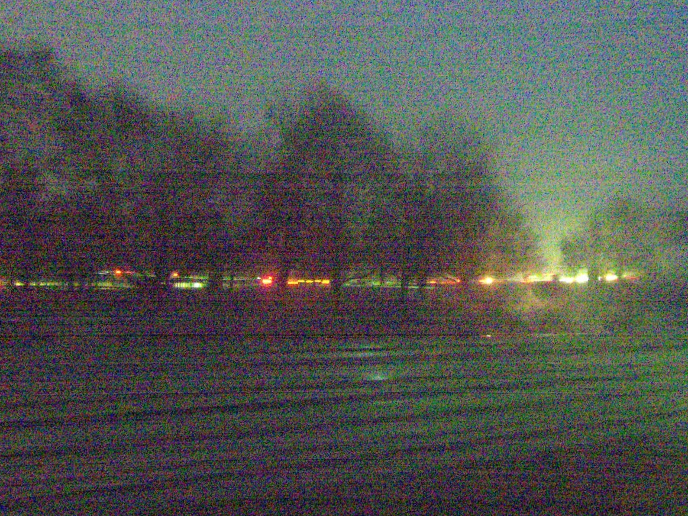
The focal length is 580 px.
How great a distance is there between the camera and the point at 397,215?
3413cm

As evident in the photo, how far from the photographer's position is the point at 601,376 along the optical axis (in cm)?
414

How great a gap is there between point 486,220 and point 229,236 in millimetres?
15892

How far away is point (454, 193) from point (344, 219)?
8.38 metres

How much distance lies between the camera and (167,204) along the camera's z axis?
90.9 feet

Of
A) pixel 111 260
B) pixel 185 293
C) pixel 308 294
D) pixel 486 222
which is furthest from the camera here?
pixel 308 294

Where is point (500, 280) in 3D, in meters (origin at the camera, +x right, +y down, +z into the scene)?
(8.39, 1.15, 31.00)

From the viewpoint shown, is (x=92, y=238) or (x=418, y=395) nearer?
(x=418, y=395)

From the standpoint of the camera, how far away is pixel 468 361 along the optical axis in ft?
11.4

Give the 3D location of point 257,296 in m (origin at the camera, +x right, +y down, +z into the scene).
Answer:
(-8.68, 3.72, 58.42)

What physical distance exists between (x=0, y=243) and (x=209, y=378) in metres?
25.5

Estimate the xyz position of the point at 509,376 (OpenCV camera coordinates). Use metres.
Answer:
(1.06, 0.73, 3.69)

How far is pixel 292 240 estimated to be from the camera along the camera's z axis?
28105 millimetres

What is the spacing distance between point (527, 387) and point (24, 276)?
3157 centimetres

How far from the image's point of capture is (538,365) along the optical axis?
378 cm

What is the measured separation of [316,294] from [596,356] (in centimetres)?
6399

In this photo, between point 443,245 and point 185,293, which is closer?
point 443,245

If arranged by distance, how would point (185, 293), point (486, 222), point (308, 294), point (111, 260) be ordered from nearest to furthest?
point (111, 260)
point (486, 222)
point (185, 293)
point (308, 294)

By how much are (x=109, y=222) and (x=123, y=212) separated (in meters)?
2.15

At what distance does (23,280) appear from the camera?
98.5 feet

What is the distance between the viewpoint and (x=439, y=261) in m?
30.7

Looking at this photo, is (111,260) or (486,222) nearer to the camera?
(111,260)

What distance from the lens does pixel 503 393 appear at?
3.59 metres
